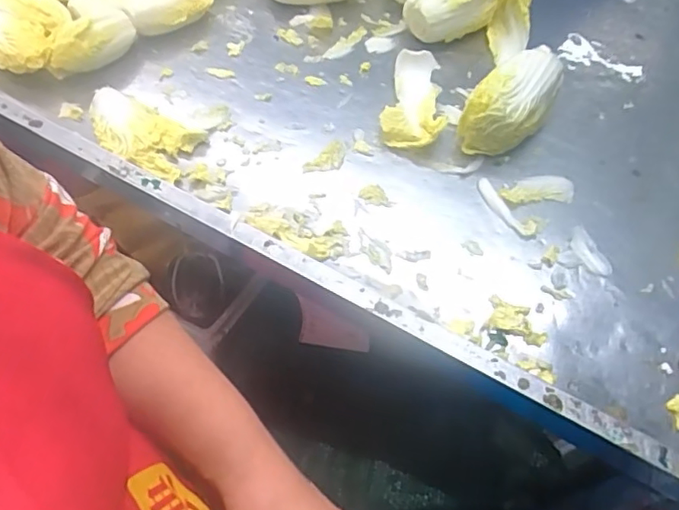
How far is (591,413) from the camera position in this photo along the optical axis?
432 mm

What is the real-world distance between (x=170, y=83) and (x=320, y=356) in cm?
38.6

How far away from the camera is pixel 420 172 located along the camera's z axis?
1.944 ft

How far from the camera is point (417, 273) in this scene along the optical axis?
515 mm

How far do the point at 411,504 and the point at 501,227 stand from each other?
12.59 inches

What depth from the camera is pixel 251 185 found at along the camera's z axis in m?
0.565

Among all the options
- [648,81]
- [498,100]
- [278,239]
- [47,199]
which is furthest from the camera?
[648,81]

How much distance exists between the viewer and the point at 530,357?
0.475 m

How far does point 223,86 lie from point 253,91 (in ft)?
0.118

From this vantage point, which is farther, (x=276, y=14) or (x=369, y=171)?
(x=276, y=14)

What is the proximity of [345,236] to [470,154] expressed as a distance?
17.4cm

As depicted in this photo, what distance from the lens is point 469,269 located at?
0.529 m

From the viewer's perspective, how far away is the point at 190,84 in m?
0.647

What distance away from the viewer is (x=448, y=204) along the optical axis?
568 mm

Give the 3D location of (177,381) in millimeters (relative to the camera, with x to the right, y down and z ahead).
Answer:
(-86, 67, 304)

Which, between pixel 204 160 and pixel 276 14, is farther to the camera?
pixel 276 14

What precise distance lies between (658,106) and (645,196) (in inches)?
5.90

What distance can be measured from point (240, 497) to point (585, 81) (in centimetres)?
61.4

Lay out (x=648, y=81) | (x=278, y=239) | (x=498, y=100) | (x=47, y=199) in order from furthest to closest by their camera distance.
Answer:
(x=648, y=81)
(x=498, y=100)
(x=278, y=239)
(x=47, y=199)

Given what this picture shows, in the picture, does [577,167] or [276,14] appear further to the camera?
[276,14]

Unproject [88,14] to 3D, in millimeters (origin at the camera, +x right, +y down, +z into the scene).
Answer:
(-290, -279, 651)

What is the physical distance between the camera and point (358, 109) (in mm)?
642

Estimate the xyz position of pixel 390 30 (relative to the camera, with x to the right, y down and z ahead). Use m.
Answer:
(0.064, -0.287, 0.718)
